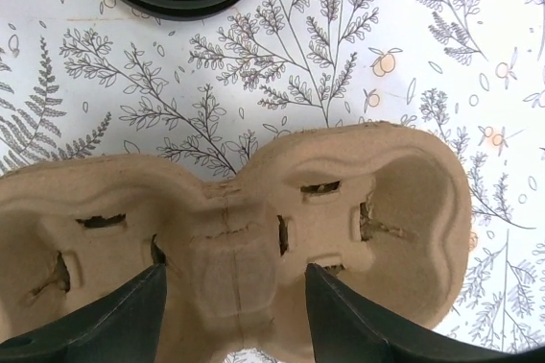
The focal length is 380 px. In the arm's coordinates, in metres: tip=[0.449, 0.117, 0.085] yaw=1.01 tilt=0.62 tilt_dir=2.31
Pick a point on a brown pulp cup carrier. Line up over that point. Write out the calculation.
Brown pulp cup carrier: pixel (391, 210)
Where the gripper would land: (234, 272)
Gap right in the picture ≈ 0.081 m
Gap up in the picture ≈ 0.016 m
Picture right, in the arm's axes = (cos(yaw), sin(yaw)) = (cos(1.01), sin(1.01)) = (0.532, 0.847)
Picture up, in the arm's axes = (-sin(yaw), cos(yaw)) = (-0.847, 0.532)
Move = gap right × picture right + gap up × picture up = 0.081 × (0.532, 0.847) + 0.016 × (-0.847, 0.532) = (0.030, 0.077) m
Target = tip + move = (0.449, 0.117) + (0.030, 0.077) = (0.479, 0.194) m
Distance to move = √(0.030² + 0.077²) = 0.083 m
Lined up before moving (within 0.02 m)? 0.083 ≥ 0.02, so no
